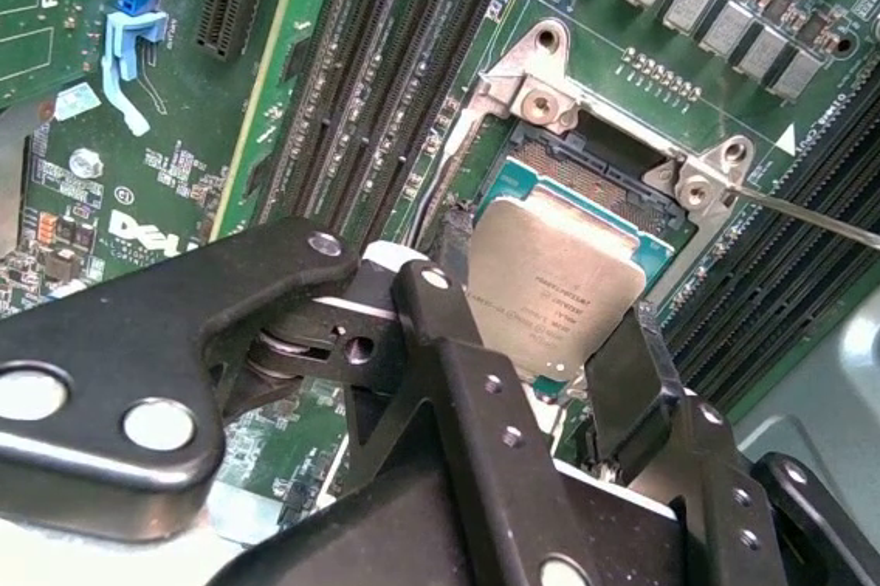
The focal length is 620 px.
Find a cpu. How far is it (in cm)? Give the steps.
Pixel: (550, 279)
Edge pixels: (471, 237), (618, 322)
Apparent size = sqrt((618 - 471)^2 + (322 - 237)^2) = 170 px
True size ≈ 4.3 cm
Depth = focal length * true size / apparent size = 620 * 4.3 / 170 = 15.7 cm
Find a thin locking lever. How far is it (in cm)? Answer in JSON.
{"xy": [868, 239], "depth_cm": 11.7}
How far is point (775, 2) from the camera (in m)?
0.137
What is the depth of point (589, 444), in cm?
20.6
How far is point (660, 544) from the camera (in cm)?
8.4
